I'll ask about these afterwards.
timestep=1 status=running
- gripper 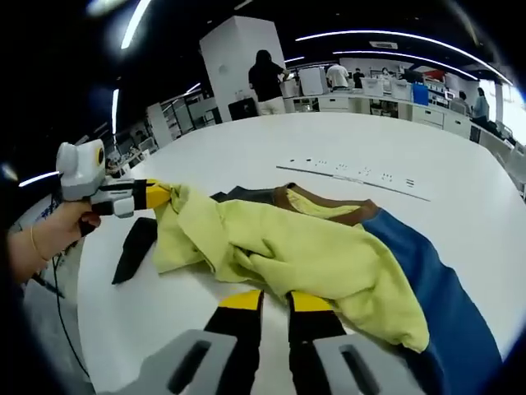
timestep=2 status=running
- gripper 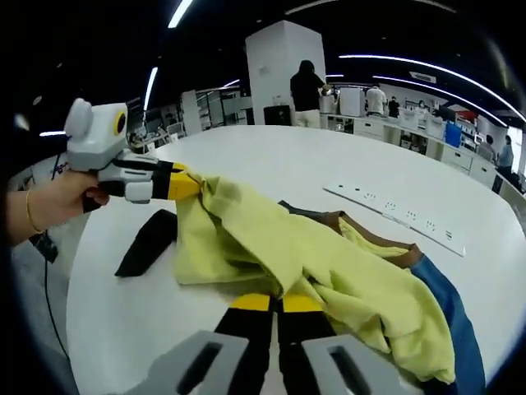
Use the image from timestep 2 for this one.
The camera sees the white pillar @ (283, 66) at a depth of 192.4 centimeters.
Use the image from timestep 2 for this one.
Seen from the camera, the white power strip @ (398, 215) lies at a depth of 23.3 centimeters.
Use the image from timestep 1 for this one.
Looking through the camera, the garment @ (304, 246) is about 13.2 centimeters away.
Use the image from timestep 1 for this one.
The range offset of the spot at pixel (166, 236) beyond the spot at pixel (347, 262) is 7.8 centimeters.
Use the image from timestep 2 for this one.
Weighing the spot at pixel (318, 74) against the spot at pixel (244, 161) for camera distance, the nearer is the spot at pixel (244, 161).
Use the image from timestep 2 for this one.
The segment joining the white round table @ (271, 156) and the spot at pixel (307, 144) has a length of 19.1 centimeters.
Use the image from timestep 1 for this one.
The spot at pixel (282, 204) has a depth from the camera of 24.2 centimeters.
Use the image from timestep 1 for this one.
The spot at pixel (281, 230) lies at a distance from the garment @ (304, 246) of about 2.5 centimeters.
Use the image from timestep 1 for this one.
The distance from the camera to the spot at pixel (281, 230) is 14.5 centimeters.
